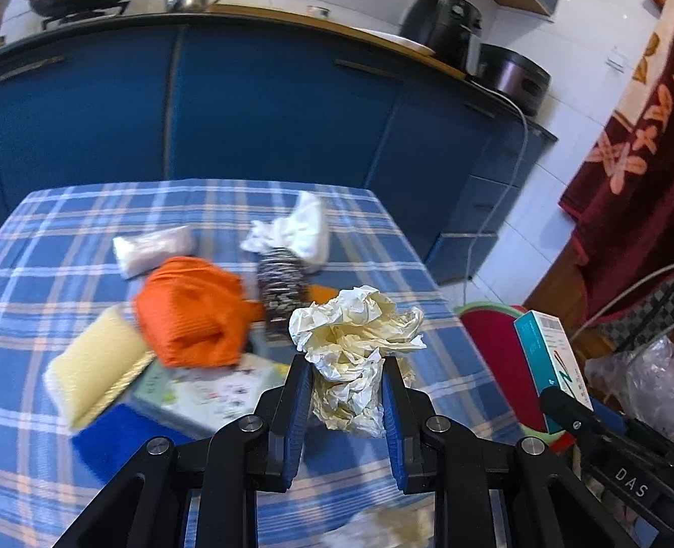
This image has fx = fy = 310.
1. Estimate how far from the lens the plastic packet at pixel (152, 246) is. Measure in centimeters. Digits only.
23.7
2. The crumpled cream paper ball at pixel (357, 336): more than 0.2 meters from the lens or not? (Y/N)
N
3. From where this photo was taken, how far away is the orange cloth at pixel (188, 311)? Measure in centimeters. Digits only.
15.5
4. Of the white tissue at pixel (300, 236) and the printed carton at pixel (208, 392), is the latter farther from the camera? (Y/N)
N
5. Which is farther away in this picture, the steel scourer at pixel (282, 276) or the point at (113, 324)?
steel scourer at pixel (282, 276)
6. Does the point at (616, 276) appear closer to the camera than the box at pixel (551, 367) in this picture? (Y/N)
N
